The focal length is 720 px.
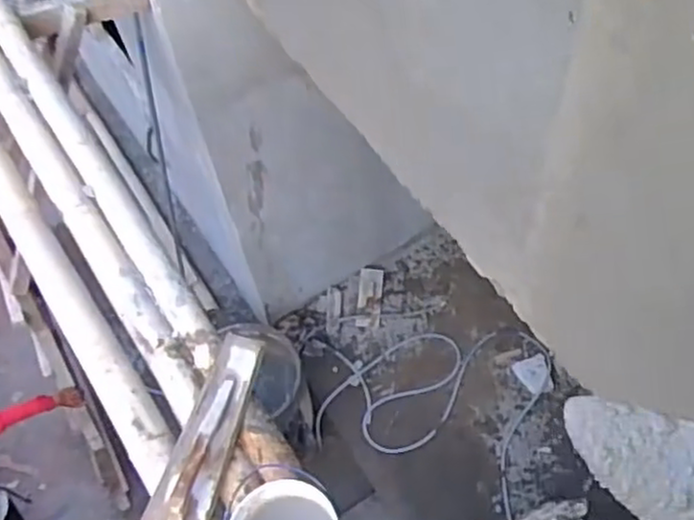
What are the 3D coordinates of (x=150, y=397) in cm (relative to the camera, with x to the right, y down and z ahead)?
(-40.4, 28.6, 151.7)

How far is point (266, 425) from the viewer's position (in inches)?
58.96

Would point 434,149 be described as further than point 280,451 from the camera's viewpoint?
No

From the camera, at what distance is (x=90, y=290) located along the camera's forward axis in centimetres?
165.1

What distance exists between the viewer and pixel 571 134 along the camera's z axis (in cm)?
77.7

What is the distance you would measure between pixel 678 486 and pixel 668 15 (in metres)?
0.37

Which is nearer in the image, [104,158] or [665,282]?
[665,282]

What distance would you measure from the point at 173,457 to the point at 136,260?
0.48 metres

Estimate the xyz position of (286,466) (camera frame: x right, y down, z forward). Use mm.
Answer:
(-123, 421, 1472)

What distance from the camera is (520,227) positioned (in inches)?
38.98

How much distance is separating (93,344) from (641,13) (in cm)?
131.8

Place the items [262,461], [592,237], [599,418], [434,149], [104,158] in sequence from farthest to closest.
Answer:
[104,158] > [262,461] > [434,149] > [592,237] > [599,418]

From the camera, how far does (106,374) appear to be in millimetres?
1532

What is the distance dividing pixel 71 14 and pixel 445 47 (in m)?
1.79

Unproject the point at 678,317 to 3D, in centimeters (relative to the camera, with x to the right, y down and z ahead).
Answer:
(36.9, 6.4, 77.6)

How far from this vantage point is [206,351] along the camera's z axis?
62.39 inches

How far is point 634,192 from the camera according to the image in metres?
0.74

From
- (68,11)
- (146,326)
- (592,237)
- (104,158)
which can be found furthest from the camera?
(68,11)

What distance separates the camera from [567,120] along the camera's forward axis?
30.21 inches

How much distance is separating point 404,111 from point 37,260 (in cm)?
102.2

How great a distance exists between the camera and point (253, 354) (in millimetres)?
1568

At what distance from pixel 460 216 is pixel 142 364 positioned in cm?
80.7

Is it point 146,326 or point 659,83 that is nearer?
point 659,83
